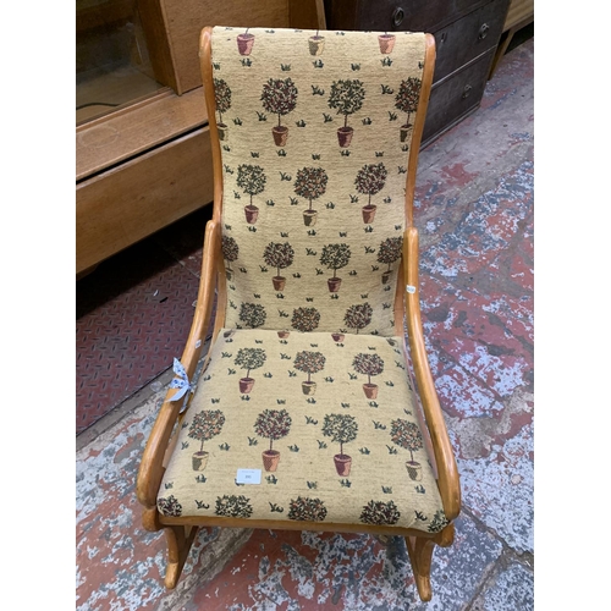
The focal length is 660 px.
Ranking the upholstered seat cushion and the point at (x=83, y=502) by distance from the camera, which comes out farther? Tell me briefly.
The more distant is the point at (x=83, y=502).
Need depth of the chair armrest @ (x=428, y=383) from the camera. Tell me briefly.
That's 1177 mm.
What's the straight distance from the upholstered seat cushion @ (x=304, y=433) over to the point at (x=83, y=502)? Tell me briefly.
The distance is about 605 mm.
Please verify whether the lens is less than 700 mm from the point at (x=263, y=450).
no
